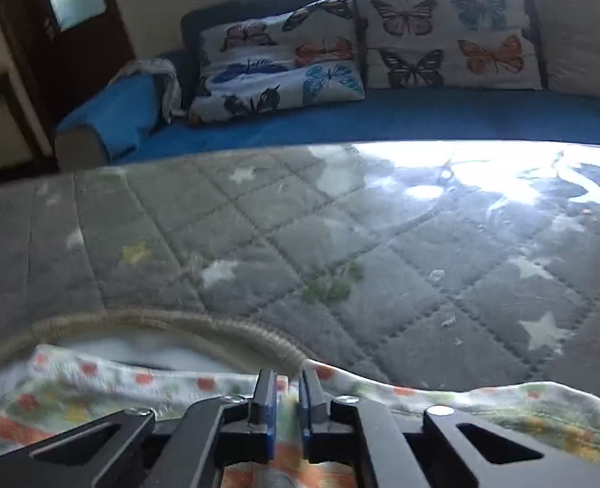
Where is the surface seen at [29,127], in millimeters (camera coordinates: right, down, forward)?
(-1712, -774, 2291)

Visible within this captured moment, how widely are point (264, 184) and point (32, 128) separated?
2.692m

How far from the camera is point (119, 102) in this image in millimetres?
1292

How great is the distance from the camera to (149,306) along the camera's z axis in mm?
223

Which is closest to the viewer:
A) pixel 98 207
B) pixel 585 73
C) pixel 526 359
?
pixel 526 359

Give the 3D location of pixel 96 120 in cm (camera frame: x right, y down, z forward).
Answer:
(-62.1, -39.1, 118.6)

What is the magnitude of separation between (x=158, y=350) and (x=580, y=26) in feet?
5.234

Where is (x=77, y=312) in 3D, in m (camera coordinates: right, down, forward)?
(-0.132, 0.039, 0.231)

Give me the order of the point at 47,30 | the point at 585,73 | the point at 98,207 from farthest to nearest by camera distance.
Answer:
the point at 47,30 > the point at 585,73 > the point at 98,207

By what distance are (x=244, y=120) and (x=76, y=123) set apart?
1.784 ft

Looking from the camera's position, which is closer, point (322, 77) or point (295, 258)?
point (295, 258)

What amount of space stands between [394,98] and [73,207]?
1.173 metres

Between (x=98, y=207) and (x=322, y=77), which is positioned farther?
(x=322, y=77)

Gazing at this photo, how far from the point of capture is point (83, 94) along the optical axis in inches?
92.57

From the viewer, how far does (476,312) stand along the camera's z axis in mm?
177

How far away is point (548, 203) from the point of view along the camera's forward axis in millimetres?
227

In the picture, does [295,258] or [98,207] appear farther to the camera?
[98,207]

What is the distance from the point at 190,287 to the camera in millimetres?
227

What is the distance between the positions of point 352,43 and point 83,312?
143.2 cm

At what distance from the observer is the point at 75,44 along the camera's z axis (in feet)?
6.990

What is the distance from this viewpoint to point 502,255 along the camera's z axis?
201 millimetres

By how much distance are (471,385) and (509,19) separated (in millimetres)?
1472

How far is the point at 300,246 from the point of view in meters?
0.238
